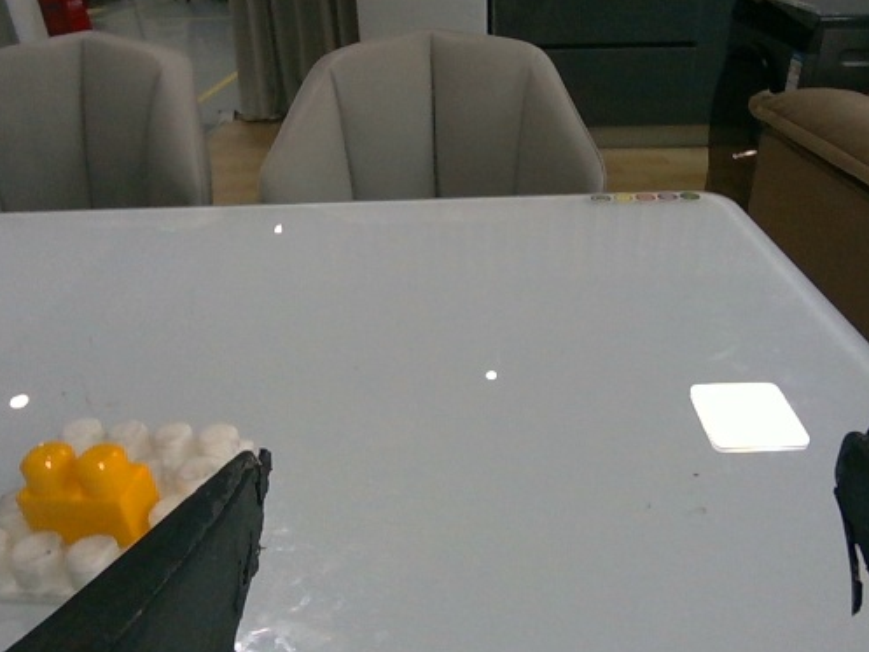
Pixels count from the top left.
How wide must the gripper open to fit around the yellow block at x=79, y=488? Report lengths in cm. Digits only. 5.0
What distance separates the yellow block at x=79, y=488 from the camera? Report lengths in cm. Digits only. 38.4
